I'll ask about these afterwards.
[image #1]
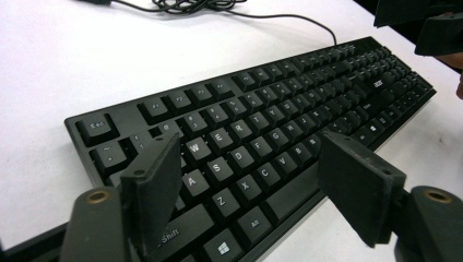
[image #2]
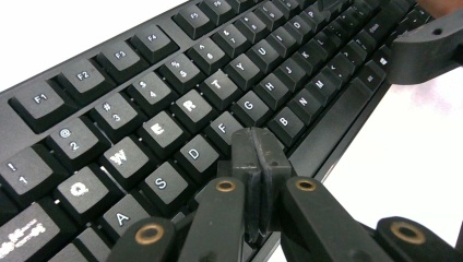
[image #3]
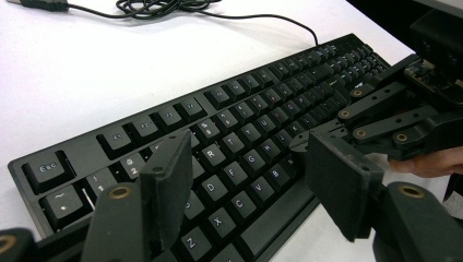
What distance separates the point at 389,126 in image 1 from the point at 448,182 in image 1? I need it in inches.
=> 3.4 in
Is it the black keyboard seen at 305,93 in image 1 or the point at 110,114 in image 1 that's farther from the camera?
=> the black keyboard seen at 305,93 in image 1
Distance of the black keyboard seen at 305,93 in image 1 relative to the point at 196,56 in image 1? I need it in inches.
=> 4.5 in
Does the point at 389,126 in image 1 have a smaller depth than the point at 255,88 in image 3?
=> no
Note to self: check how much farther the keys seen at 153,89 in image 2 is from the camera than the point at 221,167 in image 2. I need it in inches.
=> 0.8 in
